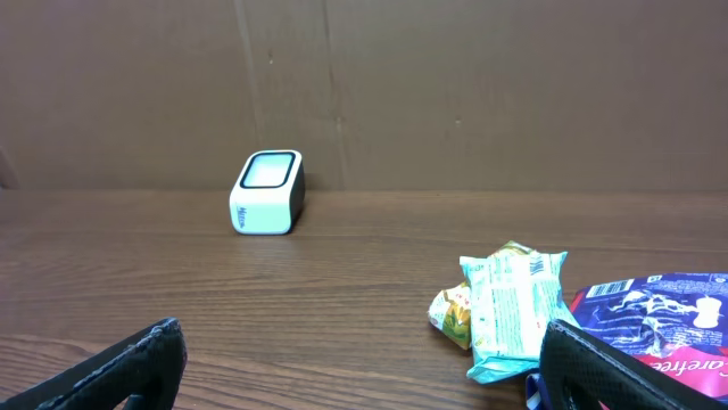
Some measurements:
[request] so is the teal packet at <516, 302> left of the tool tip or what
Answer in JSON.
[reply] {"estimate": false}
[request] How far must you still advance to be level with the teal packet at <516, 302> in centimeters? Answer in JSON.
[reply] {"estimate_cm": 14.1}
